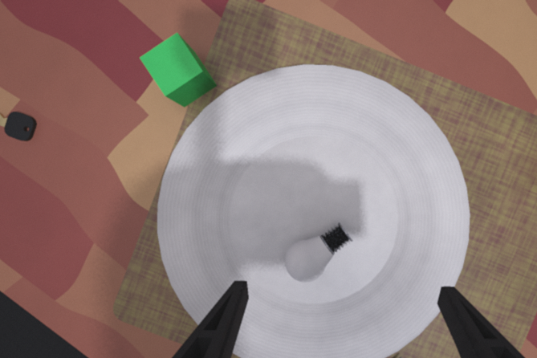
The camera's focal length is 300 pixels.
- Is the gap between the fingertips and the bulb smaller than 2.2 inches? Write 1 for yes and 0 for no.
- 0
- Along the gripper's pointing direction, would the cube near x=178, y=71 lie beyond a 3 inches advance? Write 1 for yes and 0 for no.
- 1
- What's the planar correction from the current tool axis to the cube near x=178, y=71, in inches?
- The move is 4.1 inches left and 3.0 inches up.
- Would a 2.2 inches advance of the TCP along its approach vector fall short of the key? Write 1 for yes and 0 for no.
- 1
